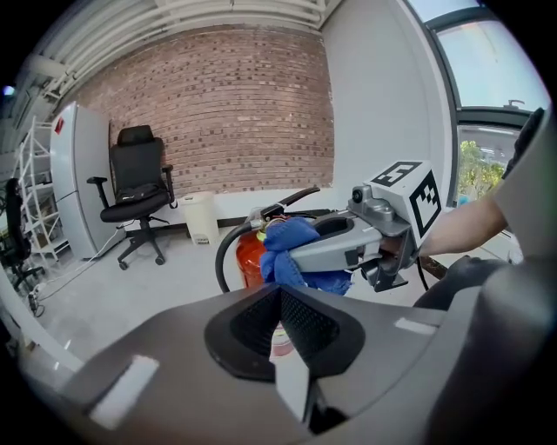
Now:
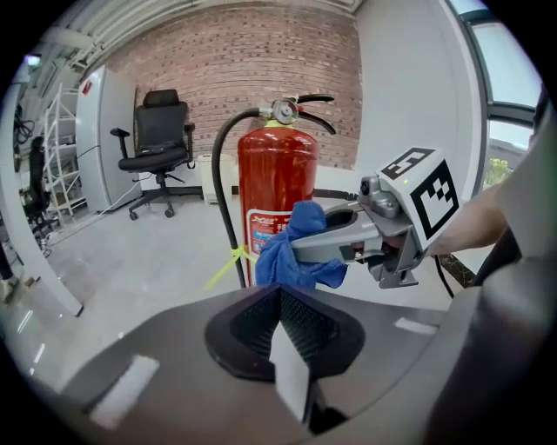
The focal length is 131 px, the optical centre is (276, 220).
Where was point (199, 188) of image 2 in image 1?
[184, 226]
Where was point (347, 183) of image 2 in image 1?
[328, 201]
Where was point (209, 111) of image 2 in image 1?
[185, 146]
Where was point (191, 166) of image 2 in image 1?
[173, 206]
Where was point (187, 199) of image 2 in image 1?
[173, 238]
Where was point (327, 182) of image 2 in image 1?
[309, 203]
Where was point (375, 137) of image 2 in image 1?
[349, 155]
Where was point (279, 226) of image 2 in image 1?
hidden
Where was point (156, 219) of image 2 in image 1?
[147, 267]
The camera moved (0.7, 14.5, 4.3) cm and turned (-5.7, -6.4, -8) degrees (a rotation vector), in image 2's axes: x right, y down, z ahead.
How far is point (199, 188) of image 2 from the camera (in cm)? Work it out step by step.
Same point in image 1: (184, 226)
Lens distortion: too large to triangulate
Estimated depth: about 123.7 cm
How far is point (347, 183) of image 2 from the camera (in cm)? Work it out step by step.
Same point in image 1: (328, 201)
Lens distortion: too large to triangulate
Estimated depth: about 137.6 cm
